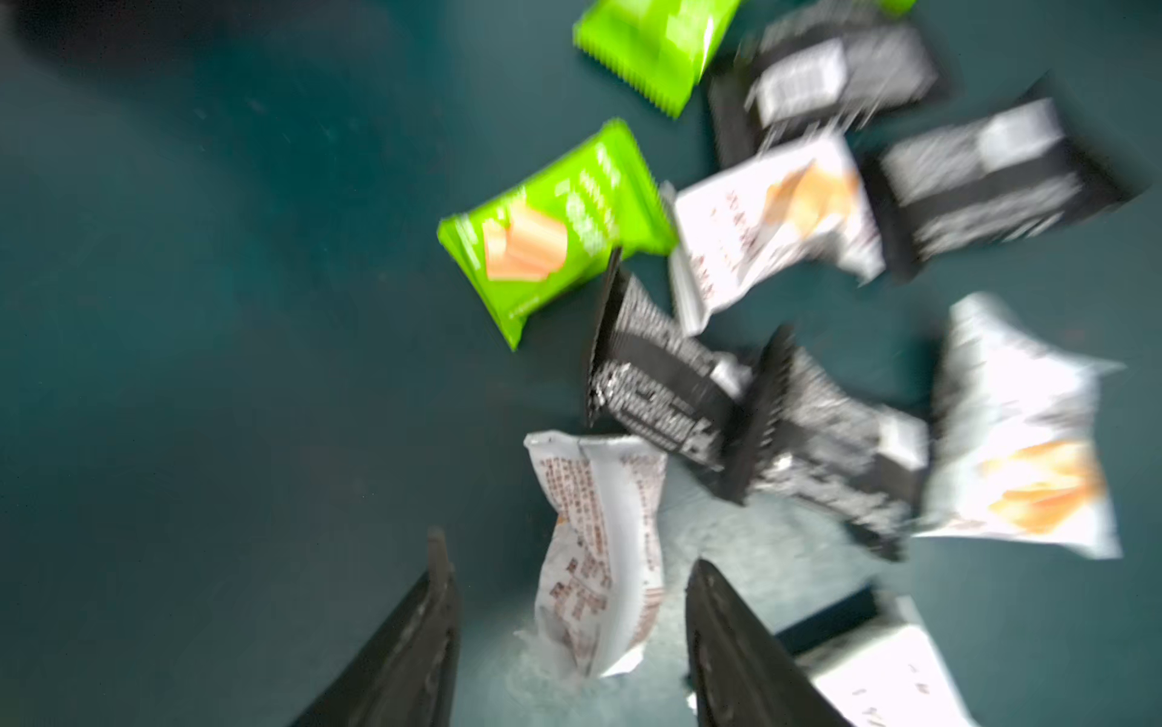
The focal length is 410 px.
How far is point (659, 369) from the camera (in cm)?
13.0
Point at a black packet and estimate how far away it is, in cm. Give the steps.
Position in the image: (998, 177)
Edge pixels: (972, 120), (1021, 237)
Apparent size = √((1021 − 972)² + (237 − 120)²) = 127 px
Actual size ≈ 4.4 cm
Distance from the camera = focal length × actual size / apparent size = 410 × 4.4 / 127 = 14.2 cm
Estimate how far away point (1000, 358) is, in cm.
13.9
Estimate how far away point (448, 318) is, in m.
0.166
